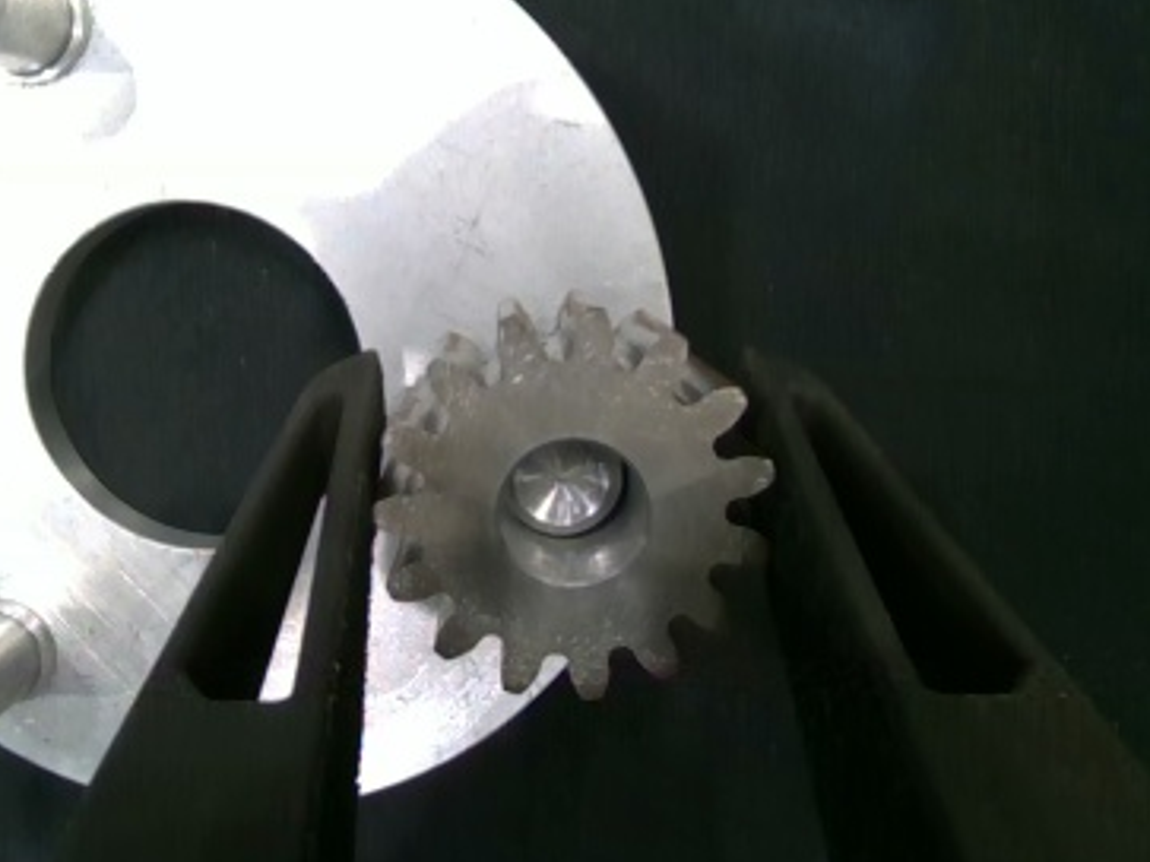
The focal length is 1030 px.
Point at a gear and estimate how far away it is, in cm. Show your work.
Position in the image: (562, 480)
Edges: (400, 403), (707, 576)
Apparent span = √((707 − 400)² + (576 − 403)²) = 352 px
True span ≈ 3.6 cm
Depth = focal length × true span / apparent span = 1030 × 3.6 / 352 = 10.5 cm
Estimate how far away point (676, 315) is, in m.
0.15
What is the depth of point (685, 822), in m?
0.16
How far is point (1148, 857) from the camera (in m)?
0.07
